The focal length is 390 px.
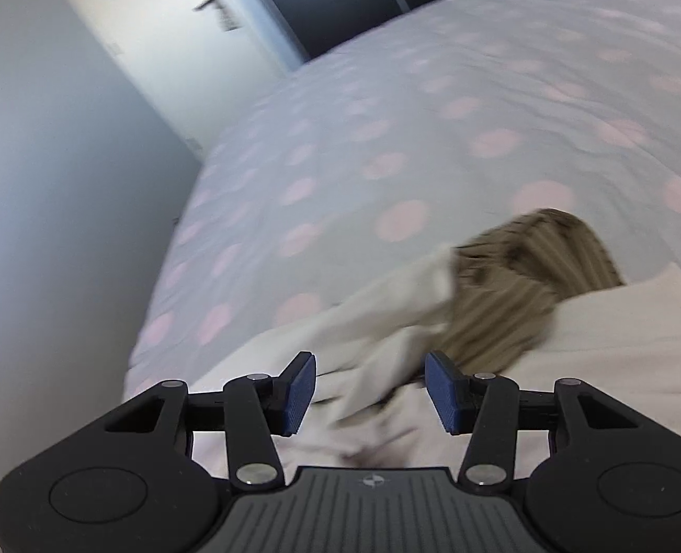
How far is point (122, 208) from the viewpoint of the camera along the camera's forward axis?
69.21 inches

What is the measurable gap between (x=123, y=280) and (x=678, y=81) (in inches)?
79.31

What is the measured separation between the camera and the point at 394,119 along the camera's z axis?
70.0 centimetres

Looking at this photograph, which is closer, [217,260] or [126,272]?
[217,260]

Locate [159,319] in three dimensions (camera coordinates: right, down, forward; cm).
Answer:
(-35.6, 8.6, 70.7)

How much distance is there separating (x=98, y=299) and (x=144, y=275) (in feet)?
1.091

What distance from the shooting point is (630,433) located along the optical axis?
5.9cm

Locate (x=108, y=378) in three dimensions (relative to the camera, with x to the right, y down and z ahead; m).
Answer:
(-0.961, 0.418, 1.363)

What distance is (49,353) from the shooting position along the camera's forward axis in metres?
1.147

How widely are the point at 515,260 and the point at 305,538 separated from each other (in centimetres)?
33.0

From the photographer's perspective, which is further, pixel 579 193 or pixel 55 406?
pixel 55 406

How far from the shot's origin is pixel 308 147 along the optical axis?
0.820 metres

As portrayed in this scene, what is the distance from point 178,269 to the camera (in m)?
0.796

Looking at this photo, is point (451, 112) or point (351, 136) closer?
point (451, 112)

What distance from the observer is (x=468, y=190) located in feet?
1.552

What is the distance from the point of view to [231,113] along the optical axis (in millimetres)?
2447

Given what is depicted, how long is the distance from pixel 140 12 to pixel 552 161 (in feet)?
8.571
